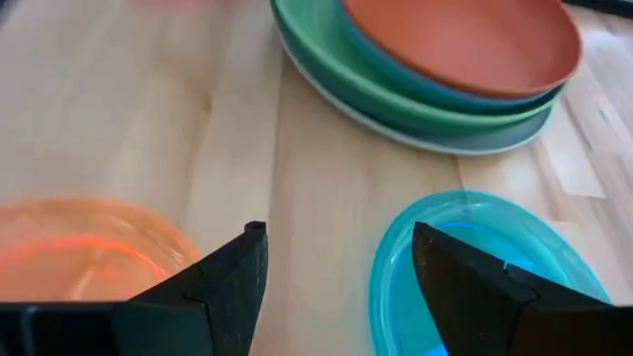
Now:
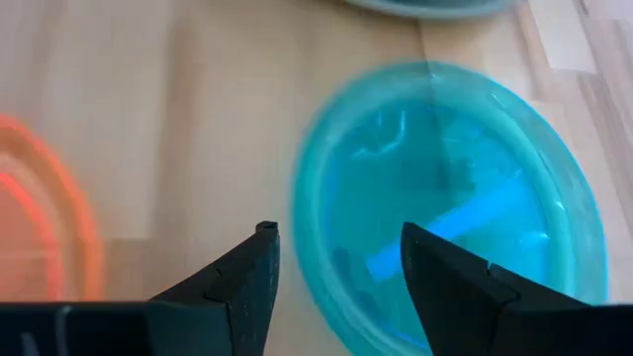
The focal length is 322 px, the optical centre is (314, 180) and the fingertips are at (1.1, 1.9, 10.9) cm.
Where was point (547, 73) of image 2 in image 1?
[563, 199]
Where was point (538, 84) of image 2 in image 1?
[557, 207]
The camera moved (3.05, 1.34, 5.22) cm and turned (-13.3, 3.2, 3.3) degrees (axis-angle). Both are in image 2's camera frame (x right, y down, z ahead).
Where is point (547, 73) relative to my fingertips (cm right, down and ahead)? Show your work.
Same point in image 1: (563, 199)
Lens distortion: small
Without the rotation = (563, 199) rotated by (13.3, -3.2, -3.3) degrees = (538, 111)
Parallax in y = 111 - 73 = 38 px
Pixels from centre = 111 - 180 = -69 px
Depth = (focal length * move down - pixels from centre * move ahead) / parallax = (322 * 1.34 - (-69) * 5.22) / 38 = (431.48 - (-360.18)) / 38 = 791.66 / 38 = 20.8 cm
Right of the camera ≈ 15.2 cm
Down from the camera ≈ -7.0 cm
From the fingertips = (right, down, depth) - fingertips = (15.2, -7.0, 20.8) - (1.1, 1.9, 10.9) = (14.1, -8.9, 9.9) cm
Between the fingers? no
